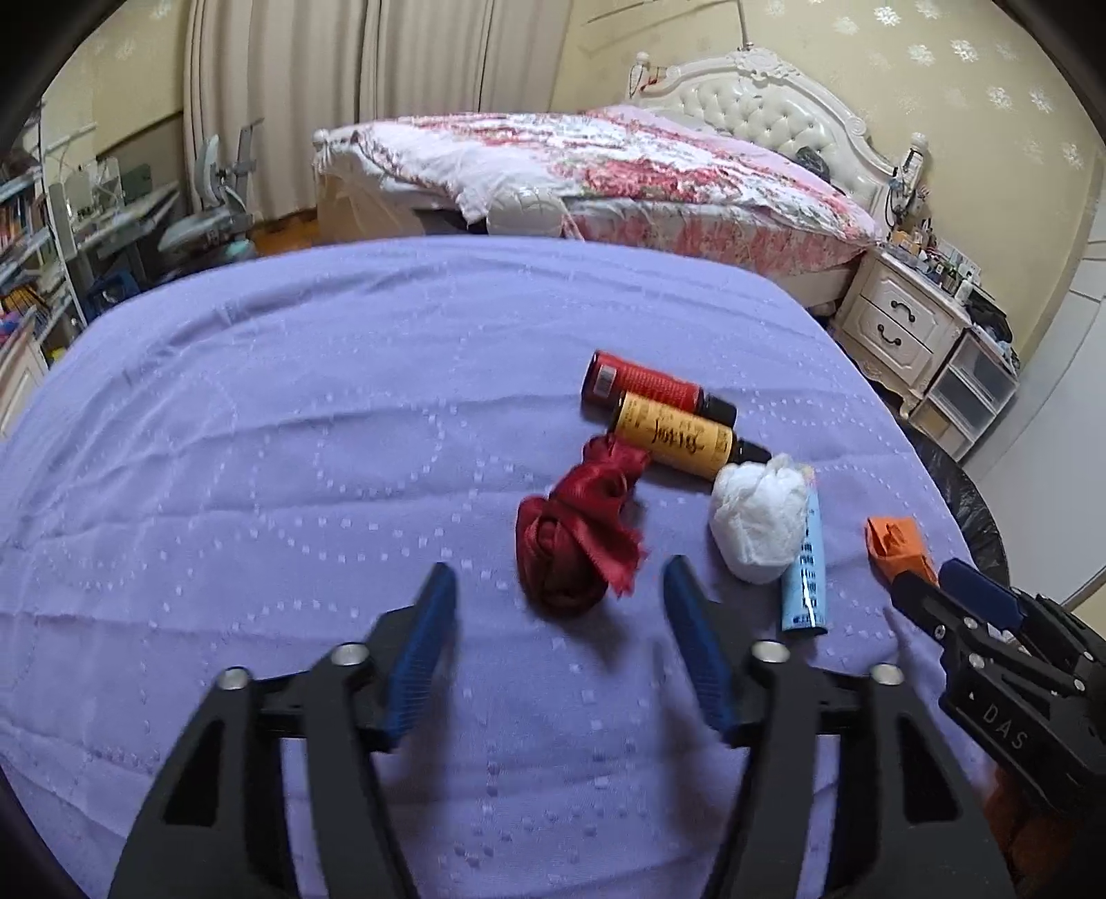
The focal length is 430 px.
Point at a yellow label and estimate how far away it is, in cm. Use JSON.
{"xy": [692, 445], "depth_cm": 16.3}
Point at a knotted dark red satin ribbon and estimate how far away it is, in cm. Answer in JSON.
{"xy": [574, 544], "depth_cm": 12.1}
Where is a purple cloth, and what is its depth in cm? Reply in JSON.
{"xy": [247, 466], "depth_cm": 14.8}
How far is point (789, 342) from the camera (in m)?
0.267
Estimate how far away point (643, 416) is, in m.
0.165
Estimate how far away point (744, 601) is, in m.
0.139
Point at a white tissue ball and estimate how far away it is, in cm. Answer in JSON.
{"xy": [758, 503], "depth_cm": 12.5}
